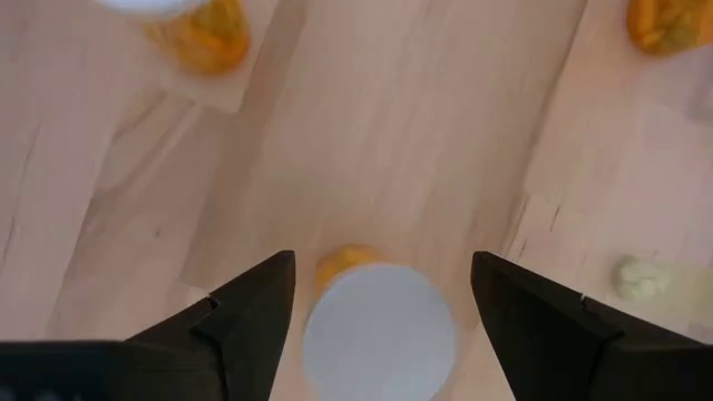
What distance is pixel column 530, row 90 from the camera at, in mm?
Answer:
Roughly 174 millimeters.
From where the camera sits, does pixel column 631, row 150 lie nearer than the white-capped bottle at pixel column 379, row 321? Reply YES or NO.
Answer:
NO
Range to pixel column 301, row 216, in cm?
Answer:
16.2 centimeters, roughly.
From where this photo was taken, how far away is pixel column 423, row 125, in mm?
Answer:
168 millimeters, roughly.
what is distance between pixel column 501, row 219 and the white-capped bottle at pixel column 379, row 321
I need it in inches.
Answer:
Close to 4.1 inches.
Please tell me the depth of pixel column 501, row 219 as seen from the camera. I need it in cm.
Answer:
Pixel column 501, row 219 sits about 17.4 centimeters away.
